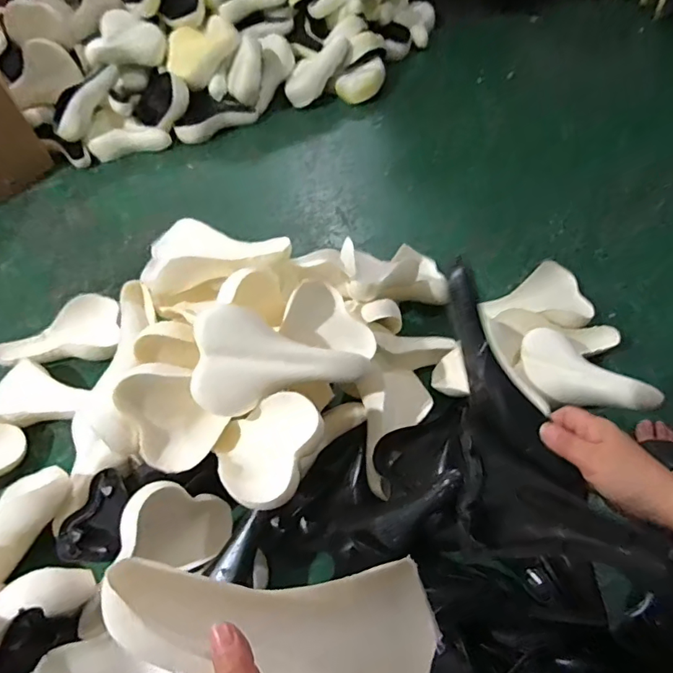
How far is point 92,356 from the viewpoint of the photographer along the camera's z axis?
1131 mm

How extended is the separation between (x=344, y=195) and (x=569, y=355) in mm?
802

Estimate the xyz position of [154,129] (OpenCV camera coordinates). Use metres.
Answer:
(-0.531, -0.607, 1.670)

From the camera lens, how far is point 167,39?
67.92 inches

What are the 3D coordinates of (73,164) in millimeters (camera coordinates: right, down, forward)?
(-754, -486, 1648)

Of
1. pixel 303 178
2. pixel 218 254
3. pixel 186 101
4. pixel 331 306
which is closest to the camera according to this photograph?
pixel 331 306

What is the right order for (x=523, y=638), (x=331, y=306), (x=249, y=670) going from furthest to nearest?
(x=331, y=306) → (x=523, y=638) → (x=249, y=670)

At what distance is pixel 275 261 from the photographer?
3.029ft

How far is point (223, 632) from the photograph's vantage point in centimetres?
28.1

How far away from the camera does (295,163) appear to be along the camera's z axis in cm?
154.2

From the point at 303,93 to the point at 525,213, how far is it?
2.801ft

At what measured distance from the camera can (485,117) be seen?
4.786 feet

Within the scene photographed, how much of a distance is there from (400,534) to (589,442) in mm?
376

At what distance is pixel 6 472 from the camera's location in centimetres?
97.8

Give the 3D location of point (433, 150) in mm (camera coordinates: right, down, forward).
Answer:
(282, -511, 1432)

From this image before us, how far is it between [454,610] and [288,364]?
1.393 feet

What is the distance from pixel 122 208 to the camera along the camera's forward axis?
1474 millimetres

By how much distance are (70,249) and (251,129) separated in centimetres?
67.7

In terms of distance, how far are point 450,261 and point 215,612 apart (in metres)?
0.994

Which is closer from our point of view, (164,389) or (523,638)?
(523,638)

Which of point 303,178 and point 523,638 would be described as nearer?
point 523,638

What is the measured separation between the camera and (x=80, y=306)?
3.952 ft
